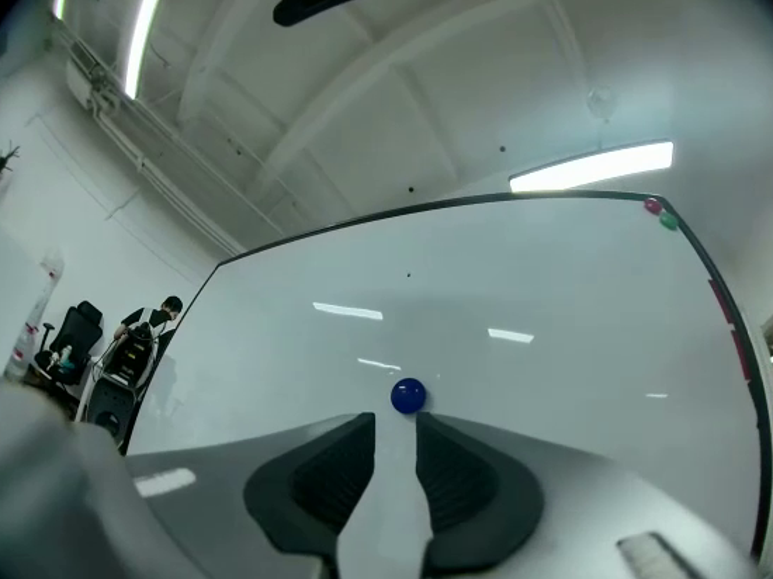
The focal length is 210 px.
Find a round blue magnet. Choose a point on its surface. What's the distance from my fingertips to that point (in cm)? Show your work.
Where the fingertips would meet: at (381, 408), depth: about 10.7 cm
Round blue magnet: at (408, 398), depth: about 16.3 cm
Ahead = object depth - fingertip depth = 16.3 - 10.7 = 5.6 cm
Right of the fingertips: about 1.8 cm
Down from the fingertips: about 1.9 cm
Total distance = sqrt(ahead^2 + right^2 + down^2) = sqrt(5.6^2 + 1.8^2 + 1.9^2) = 6.2 cm
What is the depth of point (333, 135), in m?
1.840
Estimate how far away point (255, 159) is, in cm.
215.0
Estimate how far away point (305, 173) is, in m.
2.293
